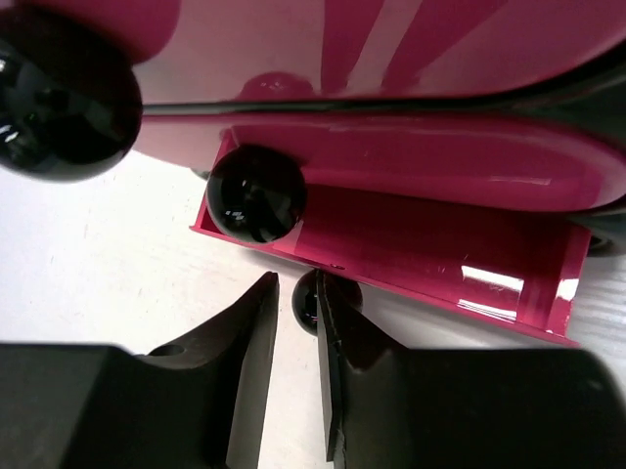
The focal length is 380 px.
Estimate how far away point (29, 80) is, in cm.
6.3
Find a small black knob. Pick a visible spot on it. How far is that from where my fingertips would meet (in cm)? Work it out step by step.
Where the fingertips would meet: pixel (297, 283), depth ≈ 14.9 cm
Small black knob: pixel (255, 188), depth ≈ 10.8 cm
Ahead = object depth - fingertip depth = 10.8 - 14.9 = -4.1 cm
Right of the fingertips ≈ -1.0 cm
Down from the fingertips ≈ -3.1 cm
Total distance = √(ahead² + right² + down²) = √((-4.1)² + (-1.0)² + (-3.1)²) = 5.2 cm
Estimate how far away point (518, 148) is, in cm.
6.7
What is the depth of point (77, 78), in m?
0.07
